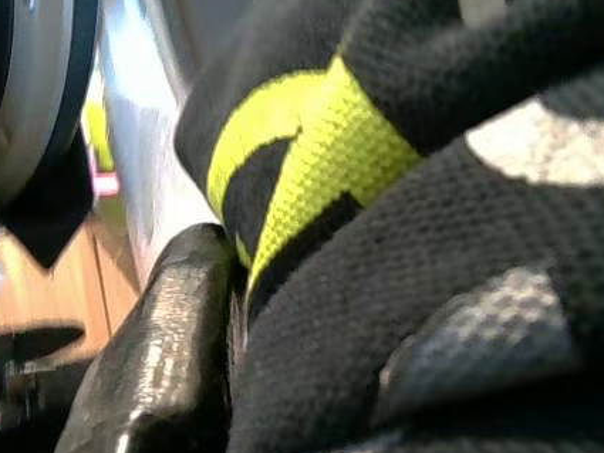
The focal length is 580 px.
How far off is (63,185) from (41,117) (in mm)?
64

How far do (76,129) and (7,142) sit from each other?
4.4 centimetres

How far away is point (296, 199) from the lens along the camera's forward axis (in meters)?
0.062

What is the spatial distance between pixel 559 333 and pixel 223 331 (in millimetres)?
36

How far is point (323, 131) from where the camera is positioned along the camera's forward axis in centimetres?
6.1

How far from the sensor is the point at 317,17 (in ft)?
0.231

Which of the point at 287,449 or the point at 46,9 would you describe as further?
the point at 46,9

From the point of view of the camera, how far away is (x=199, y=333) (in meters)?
0.064

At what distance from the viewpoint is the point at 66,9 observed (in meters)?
0.324

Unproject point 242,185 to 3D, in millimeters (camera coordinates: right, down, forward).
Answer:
(-8, -5, 73)

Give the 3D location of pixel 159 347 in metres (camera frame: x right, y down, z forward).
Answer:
(-0.016, 0.013, 0.063)

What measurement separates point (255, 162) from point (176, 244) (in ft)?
0.078

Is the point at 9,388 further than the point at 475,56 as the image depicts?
Yes

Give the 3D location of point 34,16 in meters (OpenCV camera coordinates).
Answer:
(-0.147, -0.115, 0.321)

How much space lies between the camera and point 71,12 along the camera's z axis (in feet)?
1.068

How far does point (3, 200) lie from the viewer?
364mm

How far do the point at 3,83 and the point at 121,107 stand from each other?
0.228 feet

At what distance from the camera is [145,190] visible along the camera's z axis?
1.078ft

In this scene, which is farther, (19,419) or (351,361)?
(19,419)

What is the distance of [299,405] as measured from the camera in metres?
0.060

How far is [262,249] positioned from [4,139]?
1.151 feet
